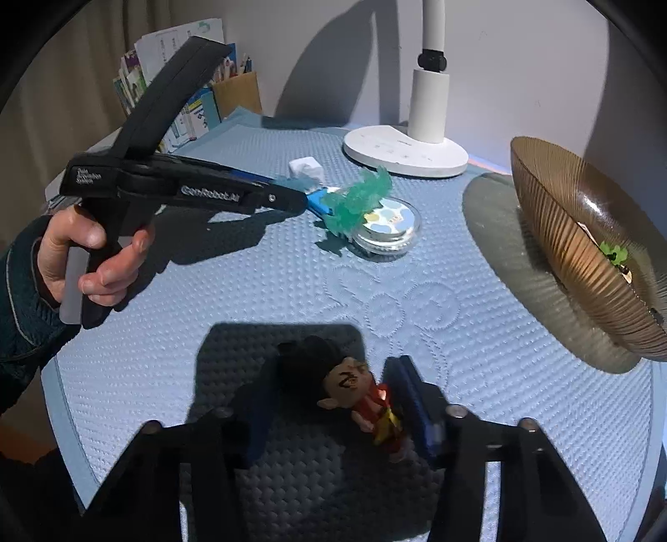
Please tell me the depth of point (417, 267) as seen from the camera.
About 0.166 m.

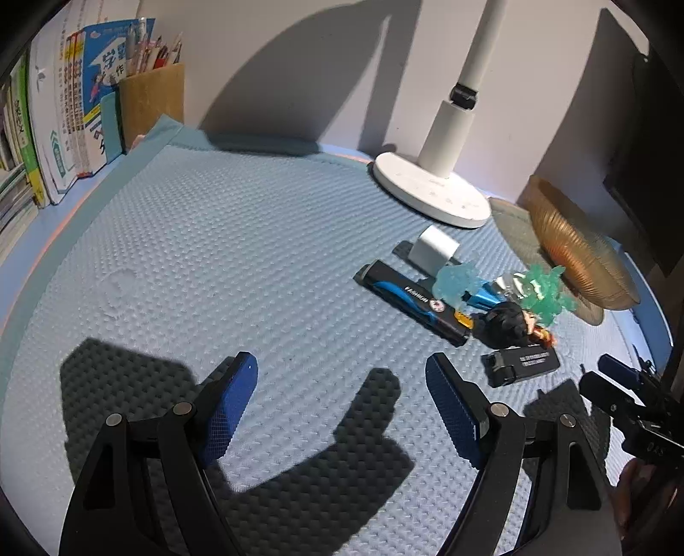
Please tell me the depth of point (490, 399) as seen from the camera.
About 0.133 m.

